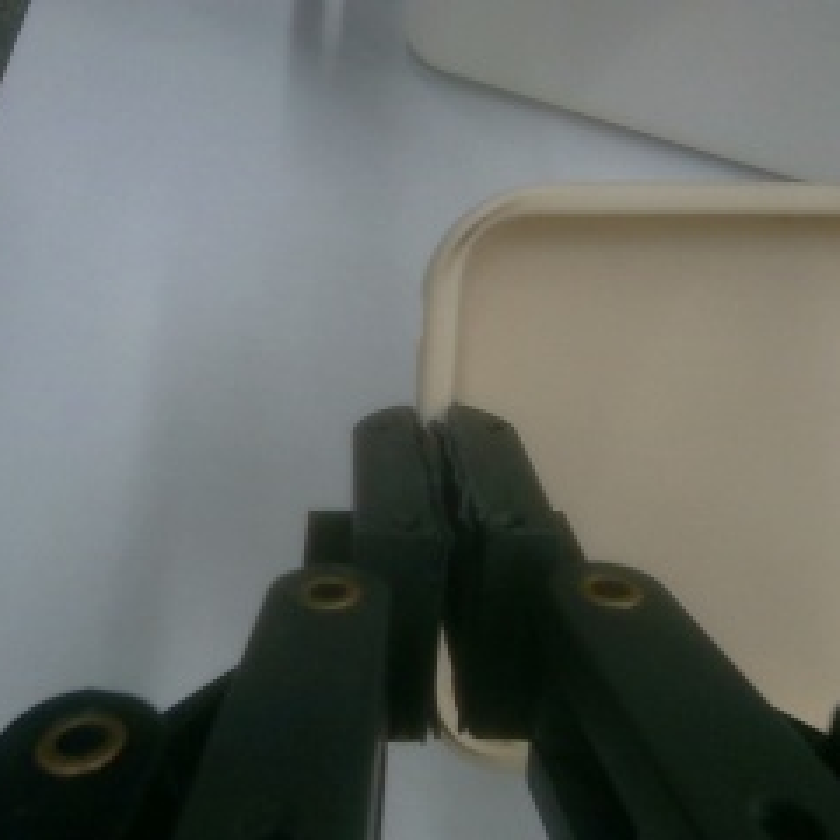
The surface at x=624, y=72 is 1 inch above the table.
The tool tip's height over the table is 3 inches.
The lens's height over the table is 7 inches.
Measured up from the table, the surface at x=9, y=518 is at 0 inches.
